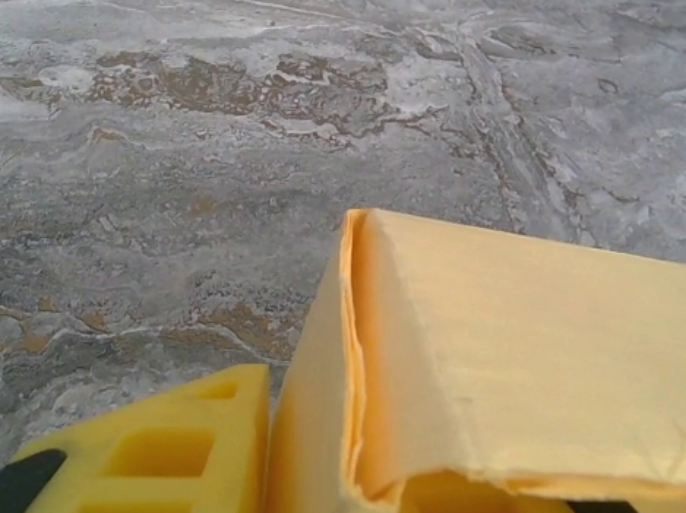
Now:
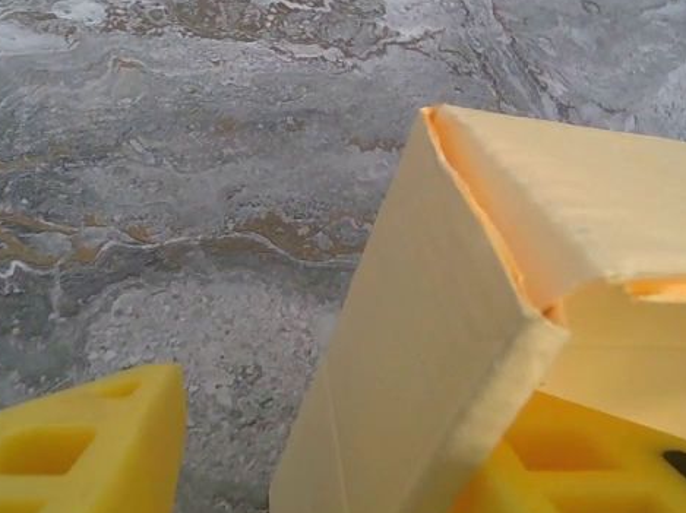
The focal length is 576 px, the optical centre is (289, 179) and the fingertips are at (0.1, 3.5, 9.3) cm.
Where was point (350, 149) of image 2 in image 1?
[334, 235]
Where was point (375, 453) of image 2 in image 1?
out of view
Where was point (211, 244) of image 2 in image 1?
[171, 336]
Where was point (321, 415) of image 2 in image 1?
out of view
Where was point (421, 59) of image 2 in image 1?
[421, 138]
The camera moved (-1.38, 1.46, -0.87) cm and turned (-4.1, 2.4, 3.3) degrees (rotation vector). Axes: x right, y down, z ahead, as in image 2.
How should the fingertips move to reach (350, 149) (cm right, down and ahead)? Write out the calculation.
Match in image 1: (334, 235)
Lens distortion: small
Corrected for the turn = (334, 235) rotated by (4.1, -2.4, -3.3) degrees = (312, 192)
Disparity in y = 192 - 149 = 43 px
Pixels from centre = 192 - 179 = 13 px
Depth = (focal length · move down - pixels from centre · move ahead) / disparity = (576 · 1.46 - 13 · (-0.87)) / 43 = (840.96 - (-11.31)) / 43 = 852.27 / 43 = 19.8 cm
Right of the camera = (x - centre x) · depth / focal length = (350 - 289) · 19.8 / 576 = 2.1 cm
Down from the camera = (y - centre y) · depth / focal length = (149 - 179) · 19.8 / 576 = -1.0 cm
From the fingertips = (right, down, depth) - fingertips = (2.1, -1.0, 19.8) - (0.1, 3.5, 9.3) = (2.0, -4.5, 10.5) cm
Between the fingers? no
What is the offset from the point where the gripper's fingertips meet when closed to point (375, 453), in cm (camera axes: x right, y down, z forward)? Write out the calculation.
Match in image 1: out of view, so can't triangulate
Depth by eye ≈ 7.8 cm
Right of the camera = (x - centre x) · depth / focal length = (375 - 289) · 7.8 / 576 = 1.2 cm
Down from the camera = (y - centre y) · depth / focal length = (453 - 179) · 7.8 / 576 = 3.7 cm
From the fingertips = (right, down, depth) - fingertips = (1.2, 3.7, 7.8) - (0.1, 3.5, 9.3) = (1.1, 0.2, -1.5) cm
Between the fingers? yes
